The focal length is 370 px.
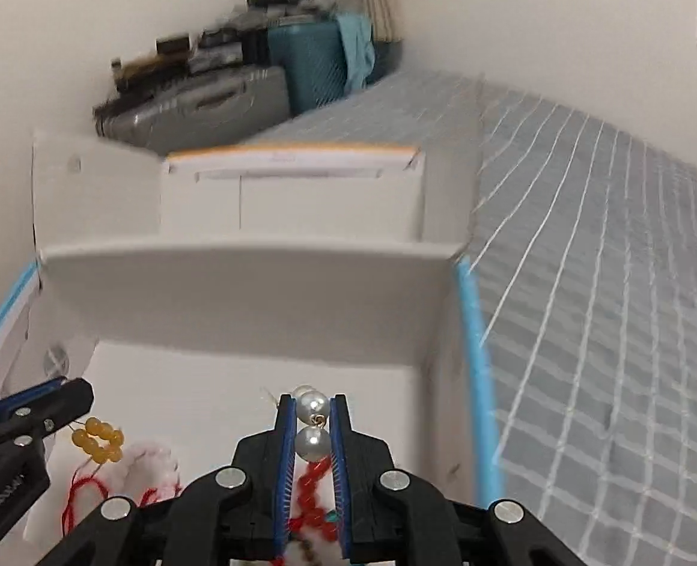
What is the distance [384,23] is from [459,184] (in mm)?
1027

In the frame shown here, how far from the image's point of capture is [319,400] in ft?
0.374

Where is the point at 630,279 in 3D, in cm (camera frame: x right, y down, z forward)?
(40.2, -1.7, 41.4)

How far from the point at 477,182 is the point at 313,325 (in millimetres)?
152

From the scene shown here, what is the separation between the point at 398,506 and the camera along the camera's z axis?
68 mm

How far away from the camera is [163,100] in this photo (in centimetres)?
64.7

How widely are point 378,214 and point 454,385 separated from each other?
280mm

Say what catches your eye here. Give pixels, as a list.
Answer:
- grey checked cover [637,316]

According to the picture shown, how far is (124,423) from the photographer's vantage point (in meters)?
0.253

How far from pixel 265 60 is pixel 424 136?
48.2 cm

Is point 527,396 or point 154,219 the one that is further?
point 154,219

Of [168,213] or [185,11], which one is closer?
[168,213]

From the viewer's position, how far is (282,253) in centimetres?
22.6

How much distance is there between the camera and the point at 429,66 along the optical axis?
109.9cm

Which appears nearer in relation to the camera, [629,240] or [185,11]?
[629,240]

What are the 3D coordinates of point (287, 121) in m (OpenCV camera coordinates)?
(-0.152, -0.429, 0.902)

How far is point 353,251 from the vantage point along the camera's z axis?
0.220m

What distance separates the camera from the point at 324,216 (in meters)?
0.443
